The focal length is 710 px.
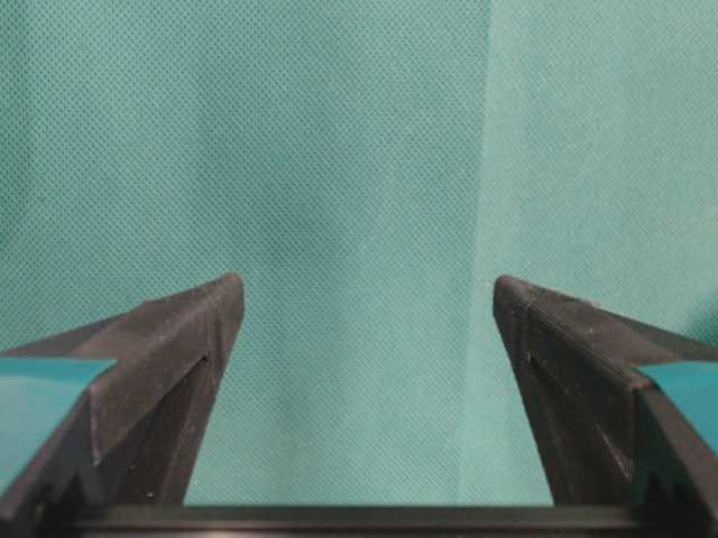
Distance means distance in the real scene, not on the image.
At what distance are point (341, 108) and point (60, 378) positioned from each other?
127mm

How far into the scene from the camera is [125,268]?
0.20 metres

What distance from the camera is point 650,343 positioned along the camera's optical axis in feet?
0.36

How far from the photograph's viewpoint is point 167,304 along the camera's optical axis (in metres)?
0.14

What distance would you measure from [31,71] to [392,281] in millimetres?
115

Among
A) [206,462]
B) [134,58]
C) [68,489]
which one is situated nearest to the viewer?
[68,489]

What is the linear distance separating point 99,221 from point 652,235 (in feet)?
0.53

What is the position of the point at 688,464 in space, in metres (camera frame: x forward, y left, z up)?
(0.085, -0.041, -0.024)

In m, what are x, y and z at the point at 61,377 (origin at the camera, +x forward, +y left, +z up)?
(0.093, 0.037, -0.015)

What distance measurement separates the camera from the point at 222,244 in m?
0.20

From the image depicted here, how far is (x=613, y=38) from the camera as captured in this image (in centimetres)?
20.3

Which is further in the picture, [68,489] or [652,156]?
[652,156]

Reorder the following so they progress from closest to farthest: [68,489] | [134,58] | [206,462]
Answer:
[68,489], [134,58], [206,462]

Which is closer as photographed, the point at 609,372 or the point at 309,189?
the point at 609,372

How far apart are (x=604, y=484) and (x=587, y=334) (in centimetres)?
2.5

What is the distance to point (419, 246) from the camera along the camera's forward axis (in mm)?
209

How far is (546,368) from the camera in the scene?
131 mm

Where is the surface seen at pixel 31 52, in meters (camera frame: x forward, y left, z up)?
(0.189, 0.084, 0.057)

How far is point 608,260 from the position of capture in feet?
0.70

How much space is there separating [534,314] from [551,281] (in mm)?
82

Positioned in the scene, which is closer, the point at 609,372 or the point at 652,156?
the point at 609,372

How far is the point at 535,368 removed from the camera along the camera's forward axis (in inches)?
5.53
